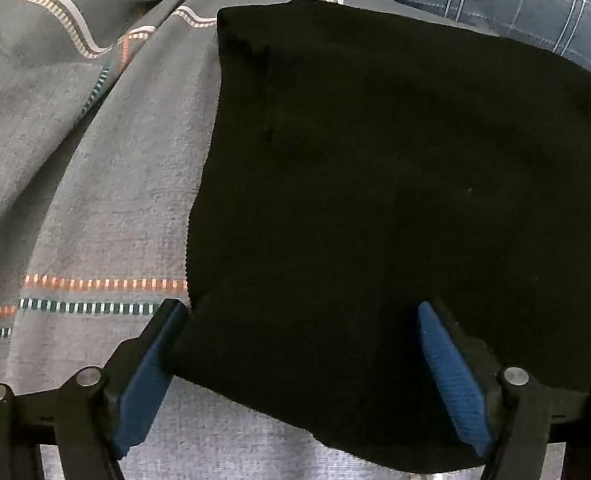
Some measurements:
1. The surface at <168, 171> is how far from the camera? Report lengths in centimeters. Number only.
14.7
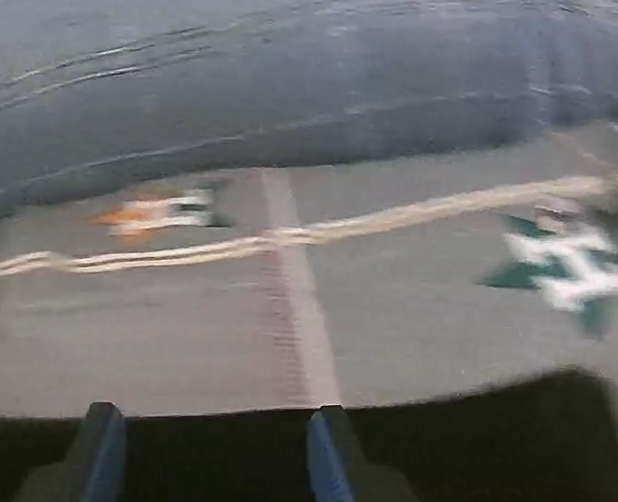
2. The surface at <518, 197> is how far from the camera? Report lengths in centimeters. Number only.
32.3
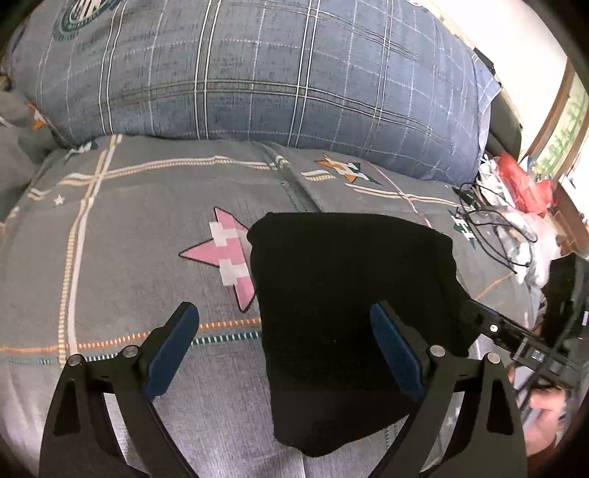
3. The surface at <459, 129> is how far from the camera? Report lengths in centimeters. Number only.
41.3
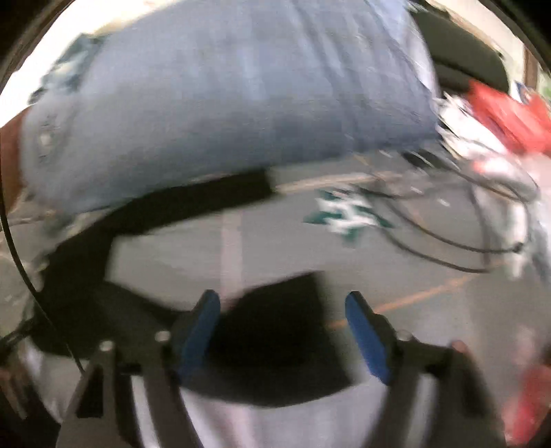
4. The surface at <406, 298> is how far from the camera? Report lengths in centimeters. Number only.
17.4
